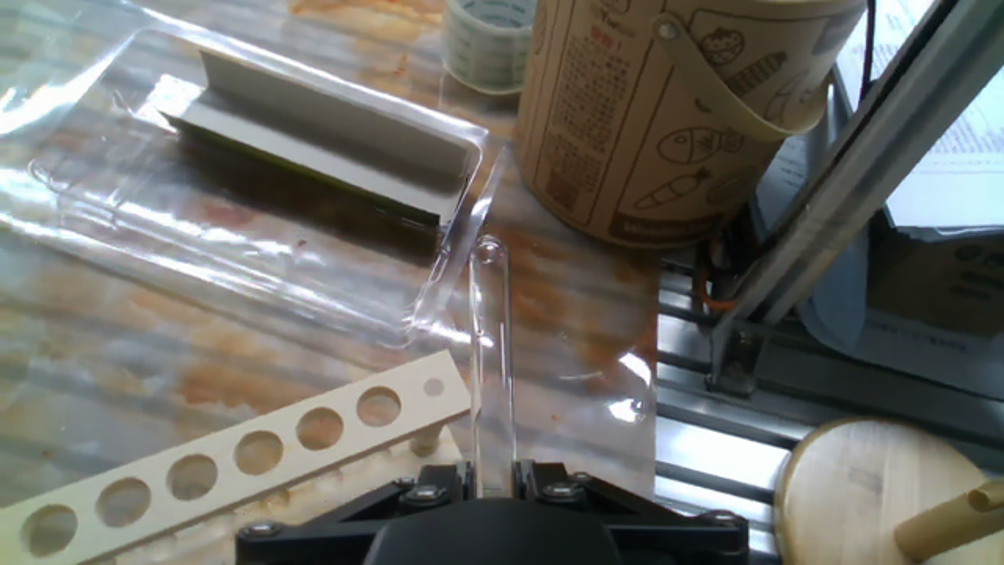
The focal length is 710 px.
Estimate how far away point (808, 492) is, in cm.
43.8
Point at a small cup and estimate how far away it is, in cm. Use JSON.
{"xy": [488, 38], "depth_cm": 56.9}
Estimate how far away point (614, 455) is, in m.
0.444
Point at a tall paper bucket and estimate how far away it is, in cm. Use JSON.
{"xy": [675, 109], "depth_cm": 41.9}
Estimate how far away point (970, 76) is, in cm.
30.2
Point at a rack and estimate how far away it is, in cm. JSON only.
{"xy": [236, 462], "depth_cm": 32.5}
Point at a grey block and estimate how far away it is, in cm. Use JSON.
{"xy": [322, 140], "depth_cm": 54.0}
